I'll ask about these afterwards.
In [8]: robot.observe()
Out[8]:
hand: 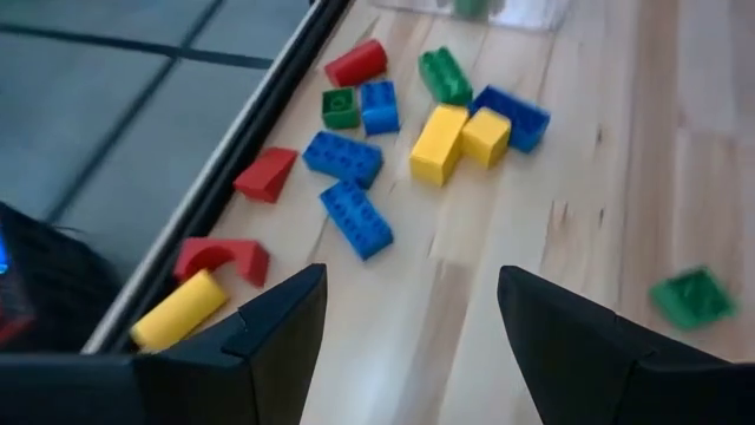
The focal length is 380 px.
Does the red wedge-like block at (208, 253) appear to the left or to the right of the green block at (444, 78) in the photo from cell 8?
left
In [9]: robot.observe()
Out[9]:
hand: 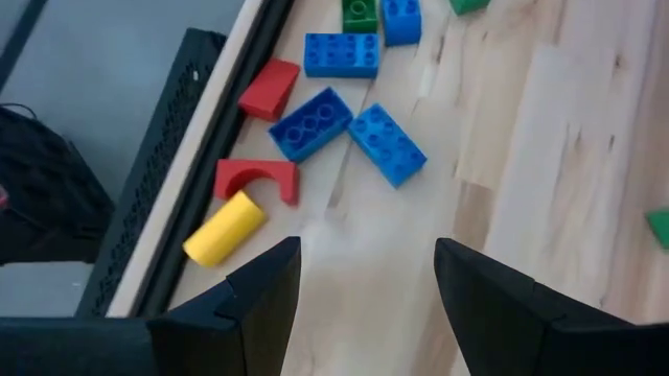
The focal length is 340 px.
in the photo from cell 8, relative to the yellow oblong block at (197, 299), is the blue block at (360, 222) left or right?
right
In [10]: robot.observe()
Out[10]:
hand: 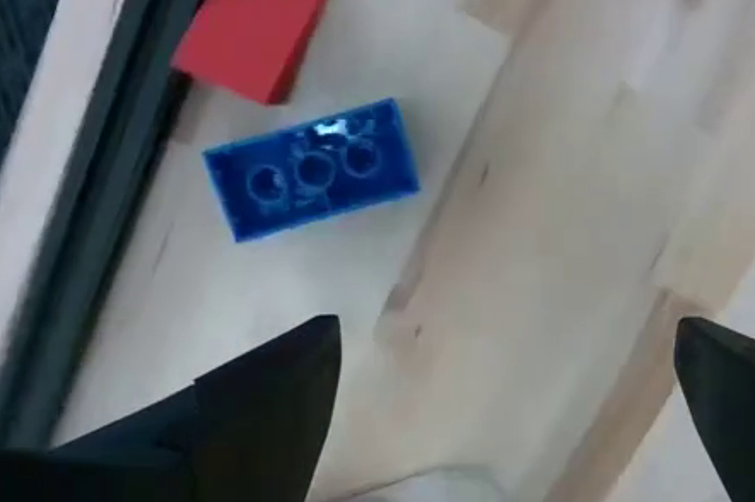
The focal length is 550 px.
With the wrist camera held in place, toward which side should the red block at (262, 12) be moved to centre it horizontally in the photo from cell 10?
right
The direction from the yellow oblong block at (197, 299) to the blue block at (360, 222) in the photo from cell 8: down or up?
up
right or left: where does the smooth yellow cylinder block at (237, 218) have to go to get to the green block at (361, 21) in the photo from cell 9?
right
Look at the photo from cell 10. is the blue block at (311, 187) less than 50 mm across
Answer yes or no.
yes
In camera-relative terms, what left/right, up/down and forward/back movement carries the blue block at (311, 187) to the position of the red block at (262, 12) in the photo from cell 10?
left 12 mm / up 51 mm / back 12 mm
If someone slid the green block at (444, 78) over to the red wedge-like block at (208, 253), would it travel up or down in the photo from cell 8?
down
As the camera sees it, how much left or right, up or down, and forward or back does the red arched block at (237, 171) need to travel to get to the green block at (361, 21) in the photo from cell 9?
right 97 mm / up 131 mm / forward 30 mm
